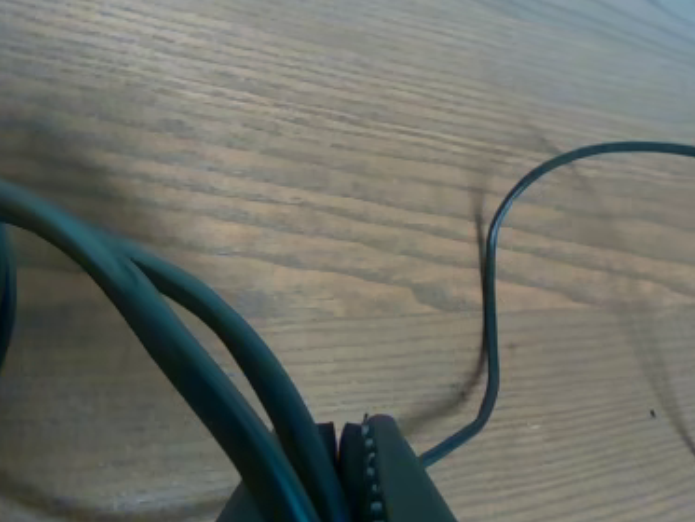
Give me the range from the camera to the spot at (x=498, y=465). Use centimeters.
Approximately 25.0 cm.
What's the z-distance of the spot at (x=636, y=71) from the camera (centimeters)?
I'd say 42.5 cm.
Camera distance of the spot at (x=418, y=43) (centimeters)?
Close to 32.1 cm.
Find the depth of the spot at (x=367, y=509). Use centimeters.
Its depth is about 7.1 cm.
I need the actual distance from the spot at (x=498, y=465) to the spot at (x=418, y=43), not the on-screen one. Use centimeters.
roughly 21.3 cm
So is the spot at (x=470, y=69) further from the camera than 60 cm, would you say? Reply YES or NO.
NO
